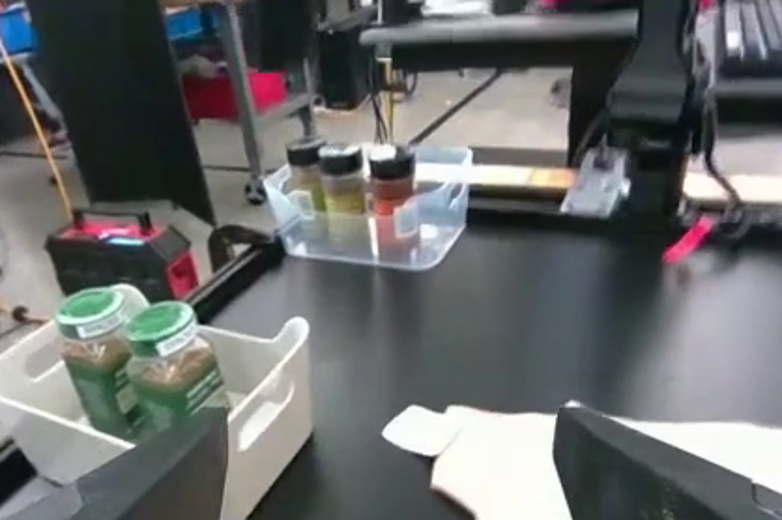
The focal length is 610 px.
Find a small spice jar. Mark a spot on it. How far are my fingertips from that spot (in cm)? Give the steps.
Where the fingertips would meet: at (394, 431), depth ≈ 11.0 cm
Small spice jar: at (393, 159), depth ≈ 57.1 cm
Ahead = object depth − fingertip depth = 57.1 − 11.0 = 46.1 cm
Right of the fingertips ≈ 4.2 cm
Down from the fingertips ≈ -17.5 cm
Straight-line distance = √(ahead² + right² + down²) = √(46.1² + 4.2² + (-17.5)²) = 49.5 cm
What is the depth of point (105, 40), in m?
2.700
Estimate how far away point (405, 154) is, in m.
0.574
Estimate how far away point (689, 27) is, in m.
0.515
